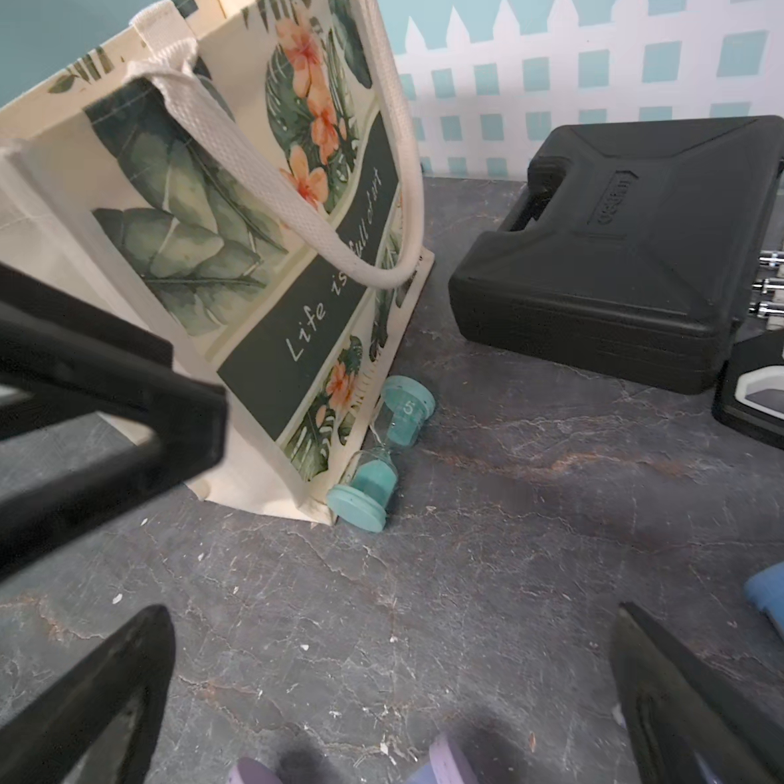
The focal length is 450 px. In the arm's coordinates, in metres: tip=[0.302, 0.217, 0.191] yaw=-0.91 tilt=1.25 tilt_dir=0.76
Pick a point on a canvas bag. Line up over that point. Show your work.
Canvas bag: at (78, 184)
Going straight down, the gripper lands at: (506, 760)
Error right in the picture: about -0.108 m
Error up in the picture: about 0.142 m
Picture right, in the arm's axes = (cos(yaw), sin(yaw)) = (cos(-0.91), sin(-0.91)) = (0.614, -0.790)
Picture up, in the arm's axes = (-sin(yaw), cos(yaw)) = (0.790, 0.614)
Move = error right * picture right + error up * picture up = -0.108 * (0.614, -0.790) + 0.142 * (0.790, 0.614) = (0.046, 0.173) m
Target = tip + move = (0.302, 0.217) + (0.046, 0.173) = (0.348, 0.390) m
Length of the move = sqrt(0.046^2 + 0.173^2) = 0.179 m
Lined up already (within 0.02 m)? 0.179 >= 0.02, so no
